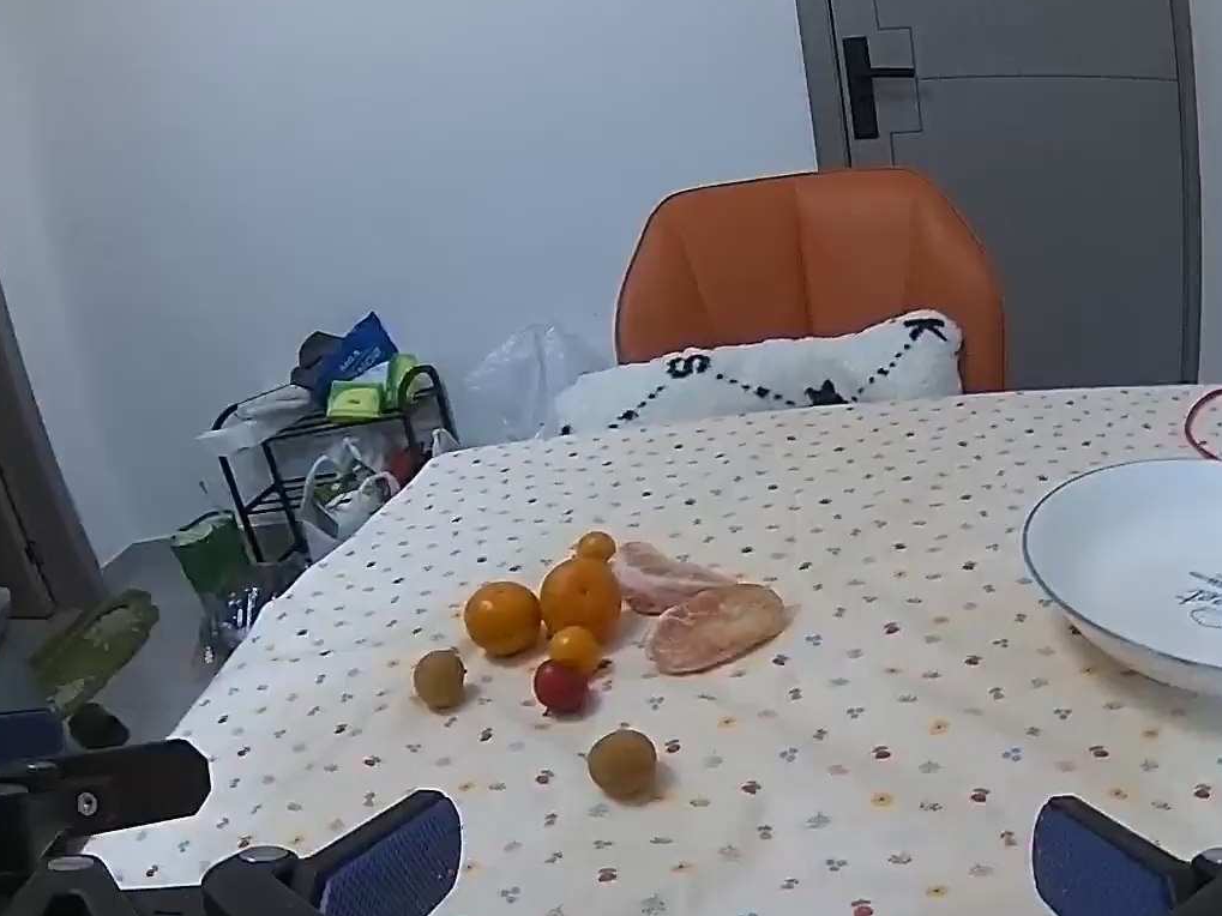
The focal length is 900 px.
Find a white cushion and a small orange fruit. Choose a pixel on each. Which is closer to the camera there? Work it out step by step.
White cushion: at (900, 360), depth ≈ 100.7 cm
Small orange fruit: at (500, 614), depth ≈ 43.9 cm
Depths: 43.9 < 100.7
Closer to the camera: small orange fruit
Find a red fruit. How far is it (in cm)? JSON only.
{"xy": [560, 691], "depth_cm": 39.5}
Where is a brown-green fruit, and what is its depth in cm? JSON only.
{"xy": [620, 760], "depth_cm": 34.3}
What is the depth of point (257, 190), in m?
1.927
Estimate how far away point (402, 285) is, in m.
2.049
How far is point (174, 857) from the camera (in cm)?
33.5
